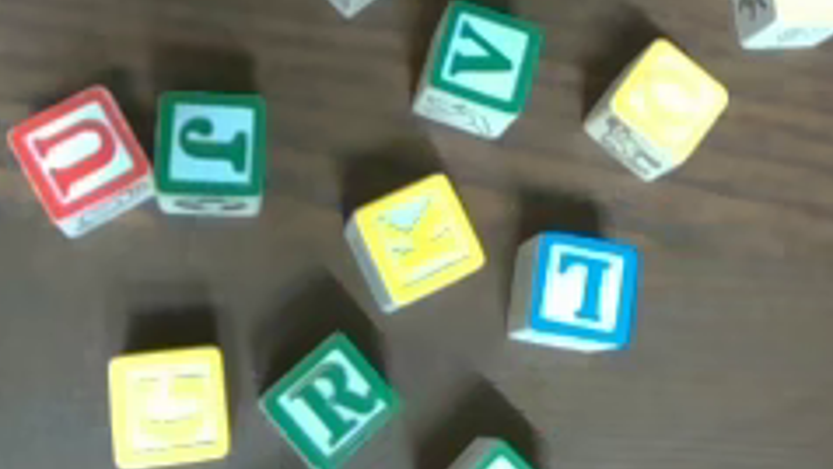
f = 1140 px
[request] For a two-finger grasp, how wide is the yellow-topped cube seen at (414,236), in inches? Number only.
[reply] 1.3
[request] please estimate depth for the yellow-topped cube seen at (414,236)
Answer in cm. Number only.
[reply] 33.0
